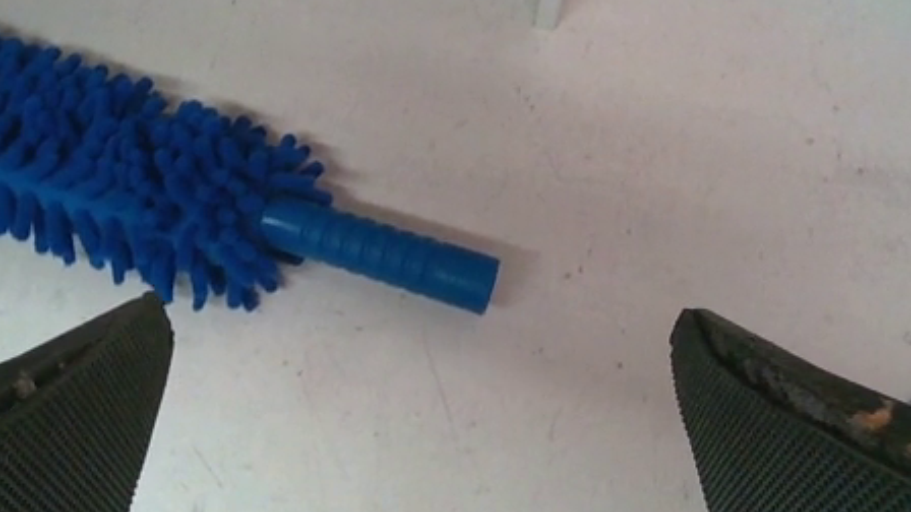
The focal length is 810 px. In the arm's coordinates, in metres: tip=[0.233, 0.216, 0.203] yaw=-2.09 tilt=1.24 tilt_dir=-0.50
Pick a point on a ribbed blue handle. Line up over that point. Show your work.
Ribbed blue handle: pixel (442, 271)
Going straight down, the gripper lands at: (445, 439)
Error right in the picture ≈ -0.001 m
Error up in the picture ≈ 0.063 m
Picture right, in the arm's axes = (cos(yaw), sin(yaw)) = (cos(-2.09), sin(-2.09)) = (-0.496, -0.868)
Picture up, in the arm's axes = (-sin(yaw), cos(yaw)) = (0.868, -0.496)
Move = error right * picture right + error up * picture up = -0.001 * (-0.496, -0.868) + 0.063 * (0.868, -0.496) = (0.055, -0.030) m
Target = tip + move = (0.233, 0.216) + (0.055, -0.030) = (0.288, 0.186) m
Length of the move = sqrt(0.055^2 + (-0.030)^2) = 0.063 m
Lined up before the move (within 0.02 m)? 0.063 >= 0.02, so no
